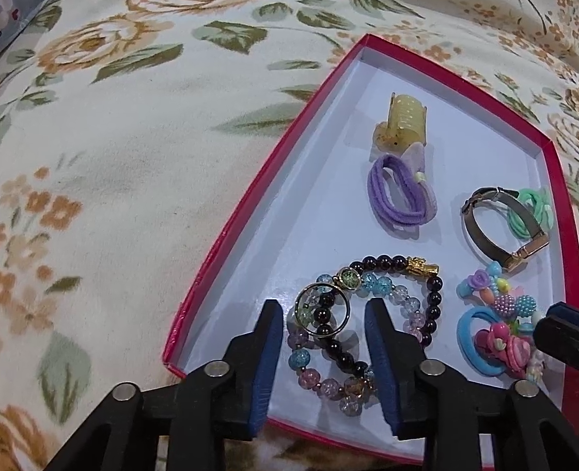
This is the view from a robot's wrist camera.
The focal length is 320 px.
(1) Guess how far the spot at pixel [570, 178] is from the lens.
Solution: Roughly 24.4 centimeters.
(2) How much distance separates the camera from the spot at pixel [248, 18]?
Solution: Roughly 29.8 centimeters.
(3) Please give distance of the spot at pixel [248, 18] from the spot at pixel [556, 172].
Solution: Roughly 35.8 centimeters.
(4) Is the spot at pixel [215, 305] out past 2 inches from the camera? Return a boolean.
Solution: True
